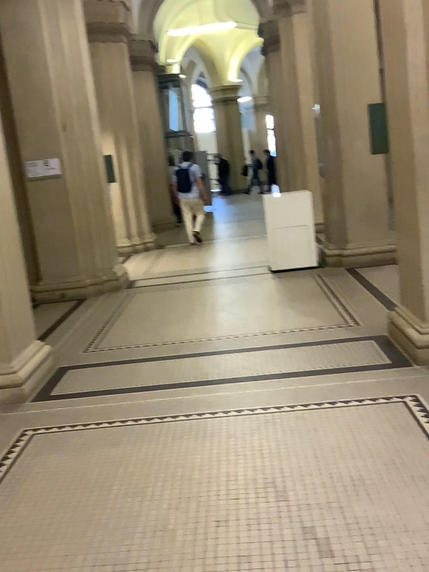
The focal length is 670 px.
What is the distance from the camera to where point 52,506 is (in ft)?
10.4

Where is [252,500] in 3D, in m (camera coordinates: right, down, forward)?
(0.17, 0.97, 3.06)

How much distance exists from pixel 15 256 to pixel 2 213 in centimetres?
33

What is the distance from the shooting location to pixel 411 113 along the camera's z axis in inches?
172

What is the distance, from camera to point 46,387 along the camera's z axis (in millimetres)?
4931

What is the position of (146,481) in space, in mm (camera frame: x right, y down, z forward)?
(-341, 971, 3336)

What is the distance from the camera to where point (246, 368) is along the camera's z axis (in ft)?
16.0

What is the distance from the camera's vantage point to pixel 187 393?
451 cm

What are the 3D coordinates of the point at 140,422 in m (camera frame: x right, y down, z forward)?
(-0.46, 0.84, 4.14)

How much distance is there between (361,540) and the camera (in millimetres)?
2668

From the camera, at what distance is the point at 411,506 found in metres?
2.88

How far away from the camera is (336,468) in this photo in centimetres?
327

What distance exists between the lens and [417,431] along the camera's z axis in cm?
358
